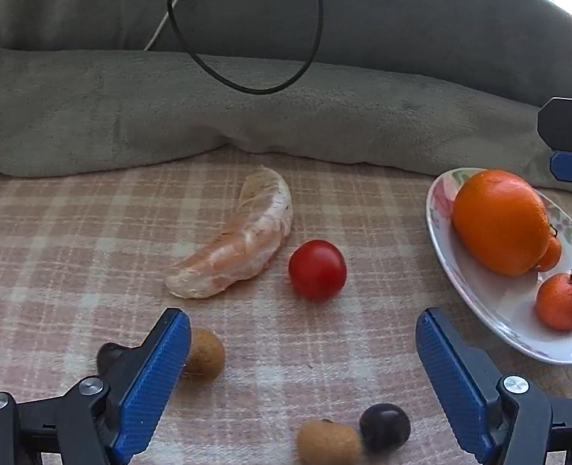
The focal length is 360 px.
- the checked cloth located at (x=49, y=238) distance from viewpoint: 19 cm
- sensor-to-folded grey blanket located at (x=194, y=110) distance: 24 cm
- the brown longan located at (x=328, y=446) distance from viewpoint: 13 cm
- the peeled pomelo segment located at (x=241, y=238) distance from viewpoint: 19 cm
- the dark grape located at (x=385, y=426) depth (from camera): 14 cm
- estimated 3D distance, the dark grape located at (x=385, y=426) to the larger tomato located at (x=317, y=269): 9 cm
